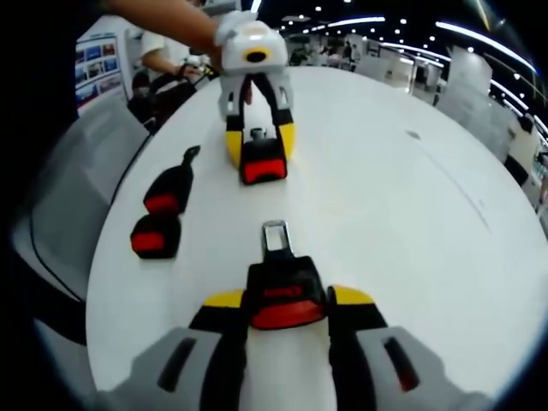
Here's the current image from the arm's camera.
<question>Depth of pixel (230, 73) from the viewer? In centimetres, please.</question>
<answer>About 16.3 centimeters from the camera.</answer>
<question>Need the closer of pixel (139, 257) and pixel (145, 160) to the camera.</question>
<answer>Pixel (139, 257), by the look of it.</answer>
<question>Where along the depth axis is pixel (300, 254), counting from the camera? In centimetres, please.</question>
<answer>The camera is 14.4 centimeters from pixel (300, 254).</answer>
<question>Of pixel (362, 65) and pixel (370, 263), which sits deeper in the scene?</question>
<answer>Pixel (362, 65) is deeper.</answer>
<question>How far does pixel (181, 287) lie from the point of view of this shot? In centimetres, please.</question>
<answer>About 12.7 centimeters.</answer>
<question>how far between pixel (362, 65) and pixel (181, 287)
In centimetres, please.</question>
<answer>Just about 198.0 centimeters.</answer>
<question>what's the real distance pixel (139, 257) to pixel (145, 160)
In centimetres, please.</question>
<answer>Best guess: 24.9 centimeters.</answer>
